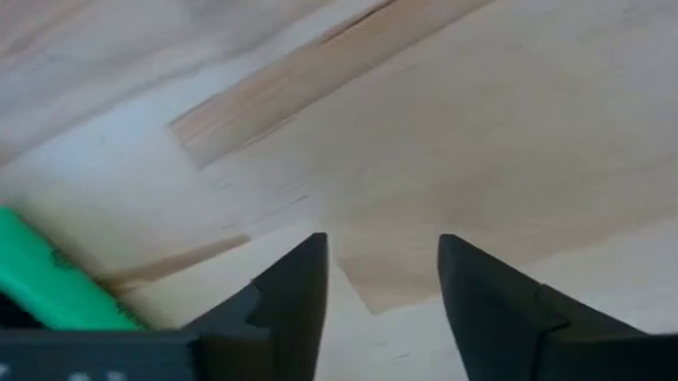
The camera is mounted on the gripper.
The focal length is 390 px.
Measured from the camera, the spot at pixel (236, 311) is 62 mm away.
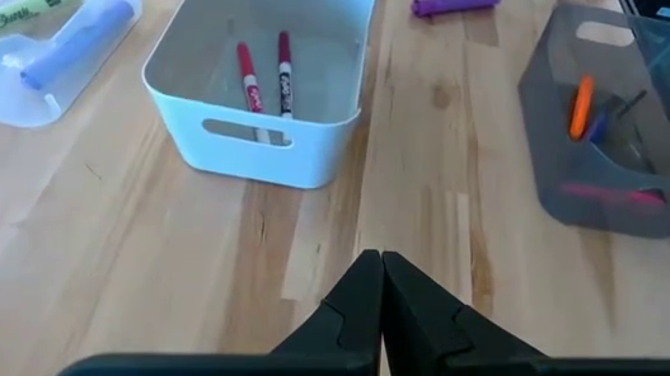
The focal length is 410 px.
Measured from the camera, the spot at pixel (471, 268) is 296 mm away.
